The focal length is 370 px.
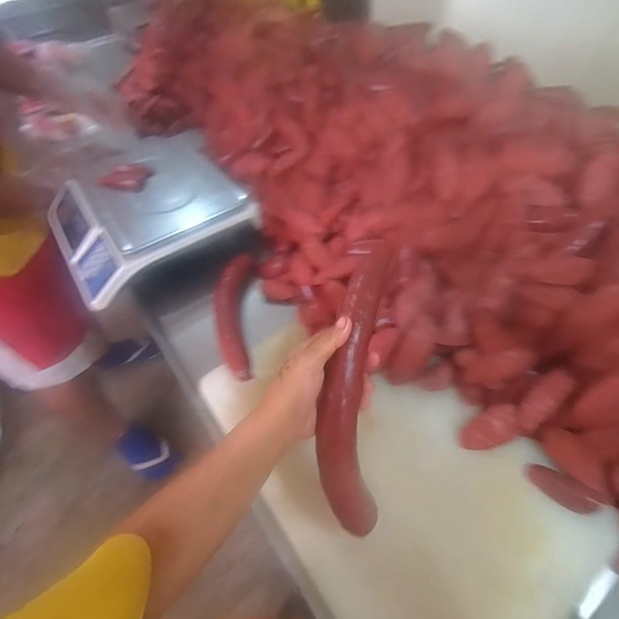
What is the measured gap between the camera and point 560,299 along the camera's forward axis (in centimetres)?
43.2

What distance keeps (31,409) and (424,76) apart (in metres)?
1.698

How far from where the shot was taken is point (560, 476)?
0.417 metres

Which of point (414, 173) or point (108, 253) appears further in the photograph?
point (108, 253)

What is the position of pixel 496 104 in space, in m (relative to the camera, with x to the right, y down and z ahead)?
(0.283, -0.310, 0.562)

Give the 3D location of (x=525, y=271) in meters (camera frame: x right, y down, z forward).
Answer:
(0.267, -0.047, 0.458)

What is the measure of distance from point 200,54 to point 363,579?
1.284m

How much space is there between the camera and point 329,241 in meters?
0.627

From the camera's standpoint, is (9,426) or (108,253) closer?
(108,253)

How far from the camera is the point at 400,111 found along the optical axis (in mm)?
612

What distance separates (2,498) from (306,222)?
4.814 feet

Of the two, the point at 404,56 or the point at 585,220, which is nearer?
the point at 585,220

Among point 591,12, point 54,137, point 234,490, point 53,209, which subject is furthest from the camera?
point 591,12

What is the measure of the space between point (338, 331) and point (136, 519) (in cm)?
23.0

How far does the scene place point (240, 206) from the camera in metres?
0.683

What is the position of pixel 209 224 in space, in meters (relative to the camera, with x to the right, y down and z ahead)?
(-0.182, -0.154, 0.674)

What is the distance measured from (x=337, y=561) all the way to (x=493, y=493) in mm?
186

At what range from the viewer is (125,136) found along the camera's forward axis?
3.298ft

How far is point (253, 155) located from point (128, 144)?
50.3 cm

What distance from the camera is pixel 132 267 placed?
621 millimetres

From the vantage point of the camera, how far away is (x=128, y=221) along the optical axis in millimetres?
672

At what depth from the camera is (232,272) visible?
641mm

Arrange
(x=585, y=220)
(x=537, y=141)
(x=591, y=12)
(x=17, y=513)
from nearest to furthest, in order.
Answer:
1. (x=585, y=220)
2. (x=537, y=141)
3. (x=17, y=513)
4. (x=591, y=12)
